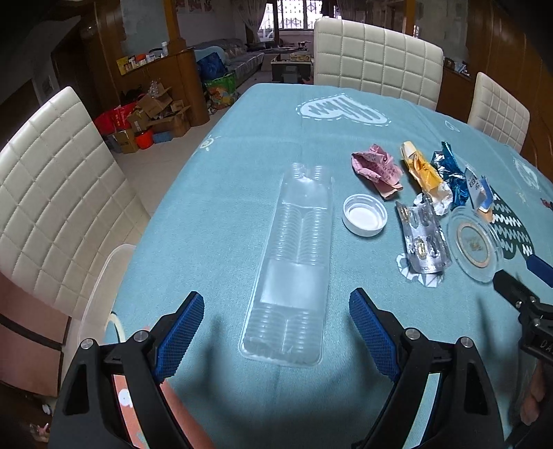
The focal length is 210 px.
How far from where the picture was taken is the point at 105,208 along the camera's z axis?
39.4cm

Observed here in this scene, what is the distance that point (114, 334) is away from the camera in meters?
0.122

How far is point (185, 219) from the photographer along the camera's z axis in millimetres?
186

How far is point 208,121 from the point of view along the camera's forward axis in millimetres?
1927

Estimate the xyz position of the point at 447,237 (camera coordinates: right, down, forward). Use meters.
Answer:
(0.167, 0.003, 0.158)

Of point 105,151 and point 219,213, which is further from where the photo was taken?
point 105,151

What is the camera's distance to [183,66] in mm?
1344

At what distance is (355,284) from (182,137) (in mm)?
2145

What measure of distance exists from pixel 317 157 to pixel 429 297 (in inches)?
7.23

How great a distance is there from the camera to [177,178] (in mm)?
229

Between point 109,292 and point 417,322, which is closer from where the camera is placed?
point 417,322

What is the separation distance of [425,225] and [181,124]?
2180 mm

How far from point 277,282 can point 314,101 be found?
1.160 ft

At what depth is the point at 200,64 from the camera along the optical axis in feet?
5.602

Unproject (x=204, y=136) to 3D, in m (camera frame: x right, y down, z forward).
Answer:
(-0.665, -0.903, 1.736)

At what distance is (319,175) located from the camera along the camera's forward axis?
0.180 meters

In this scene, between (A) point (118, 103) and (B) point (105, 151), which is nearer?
(B) point (105, 151)
